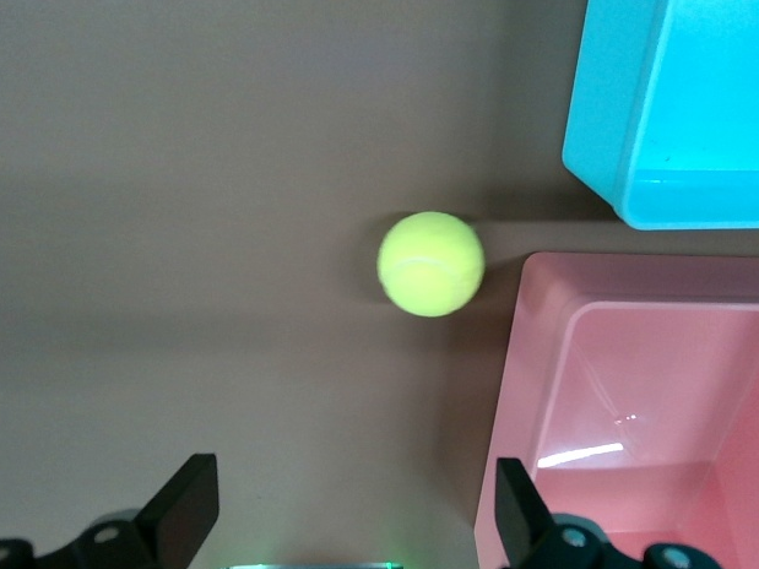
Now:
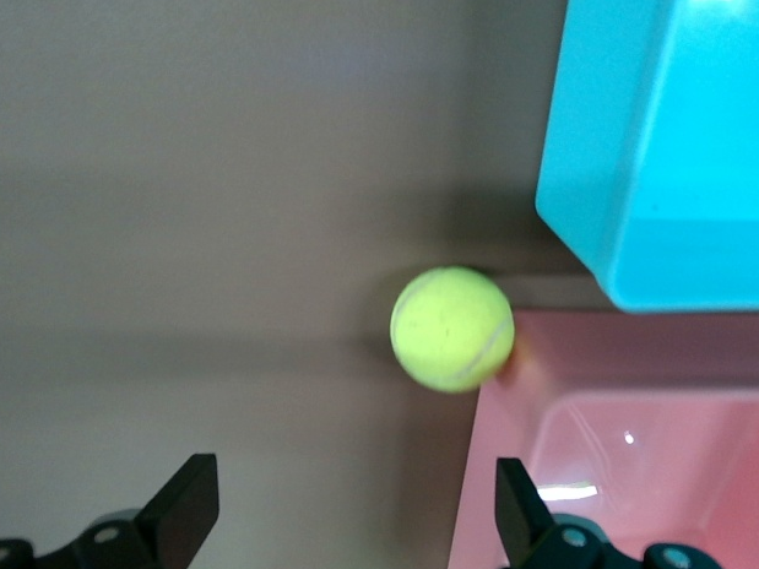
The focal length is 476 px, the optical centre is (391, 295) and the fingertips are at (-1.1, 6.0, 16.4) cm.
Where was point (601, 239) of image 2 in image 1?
[617, 176]
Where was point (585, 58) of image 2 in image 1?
[601, 42]
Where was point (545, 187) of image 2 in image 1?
[569, 142]
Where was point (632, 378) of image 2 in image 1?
[644, 296]
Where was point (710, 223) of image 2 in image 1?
[718, 173]
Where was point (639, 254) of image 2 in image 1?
[651, 194]
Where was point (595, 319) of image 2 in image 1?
[614, 257]
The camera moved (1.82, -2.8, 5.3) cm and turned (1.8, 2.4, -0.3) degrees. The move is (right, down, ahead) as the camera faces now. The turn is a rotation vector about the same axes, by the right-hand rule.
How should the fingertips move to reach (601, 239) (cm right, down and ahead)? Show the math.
Match in image 1: (617, 176)
Lens distortion: small
With the camera's turn undone = (617, 176) rotated by (-1.8, -2.4, 0.3) degrees = (592, 195)
Parallax in y = 195 - 239 = -44 px
Pixels from centre = 195 - 295 = -100 px
Depth = (focal length * move down - pixels from centre * move ahead) / parallax = (476 * (-2.8) - (-100) * 5.3) / (-44) = (-1332.8 - (-530)) / (-44) = -802.8 / (-44) = 18.2 cm
Right of the camera = (x - centre x) * depth / focal length = (601 - 391) * 18.2 / 476 = 8.0 cm
Down from the camera = (y - centre y) * depth / focal length = (239 - 295) * 18.2 / 476 = -2.1 cm
From the fingertips = (right, down, depth) - fingertips = (8.0, -2.1, 18.2) - (-1.1, 6.0, 16.4) = (9.1, -8.1, 1.8) cm
If I closed now, would that point be between the fingertips? no
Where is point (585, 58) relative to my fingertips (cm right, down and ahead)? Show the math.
Match in image 1: (601, 42)
Lens distortion: small
With the camera's turn undone = (601, 42) rotated by (-1.8, -2.4, 0.3) degrees = (576, 66)
Parallax in x = 576 - 585 = -9 px, too small to triangulate
Depth by eye ≈ 20.3 cm
Right of the camera ≈ 8.4 cm
Down from the camera ≈ -10.2 cm
From the fingertips = (right, down, depth) - fingertips = (8.4, -10.2, 20.3) - (-1.1, 6.0, 16.4) = (9.5, -16.2, 3.9) cm
If I closed now, would that point be between the fingertips? no
